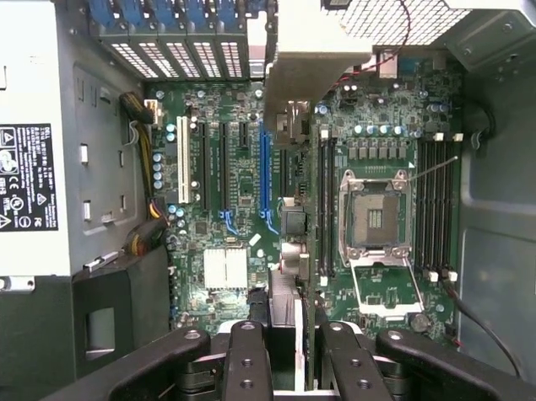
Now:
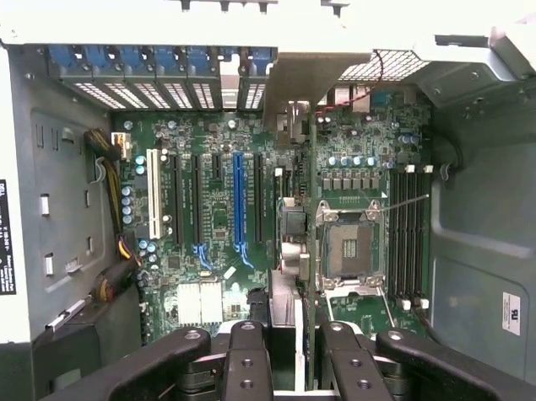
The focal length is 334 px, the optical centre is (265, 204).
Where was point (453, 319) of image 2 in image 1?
[483, 291]
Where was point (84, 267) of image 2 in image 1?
[118, 222]
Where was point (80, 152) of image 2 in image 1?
[116, 113]
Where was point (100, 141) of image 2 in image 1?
[134, 102]
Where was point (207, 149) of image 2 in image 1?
[234, 118]
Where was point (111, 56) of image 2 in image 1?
[146, 15]
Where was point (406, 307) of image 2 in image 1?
[433, 280]
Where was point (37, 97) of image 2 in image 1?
[79, 52]
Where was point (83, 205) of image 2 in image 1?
[118, 165]
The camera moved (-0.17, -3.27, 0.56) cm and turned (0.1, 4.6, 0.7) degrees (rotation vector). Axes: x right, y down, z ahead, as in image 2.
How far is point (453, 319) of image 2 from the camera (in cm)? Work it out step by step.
In image 1: (483, 291)
Lens distortion: small
With the camera's turn undone = (483, 291) rotated by (-0.1, -4.6, -0.7) degrees = (448, 285)
Shift in y = 285 - 319 = -34 px
Pixels from centre = 285 - 204 = 81 px
Depth = (focal length × move down - pixels from centre × move ahead) / shift = (334 × (-3.27) - 81 × 0.56) / (-34) = (-1092.18 - 45.36) / (-34) = -1137.54 / (-34) = 33.5 cm
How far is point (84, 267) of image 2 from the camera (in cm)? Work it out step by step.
In image 1: (118, 222)
Lens distortion: small
With the camera's turn undone = (118, 222) rotated by (-0.1, -4.6, -0.7) degrees = (85, 225)
Shift in y = 225 - 267 = -42 px
Pixels from centre = 225 - 204 = 21 px
Depth = (focal length × move down - pixels from centre × move ahead) / shift = (334 × (-3.27) - 21 × 0.56) / (-42) = (-1092.18 - 11.76) / (-42) = -1103.94 / (-42) = 26.3 cm
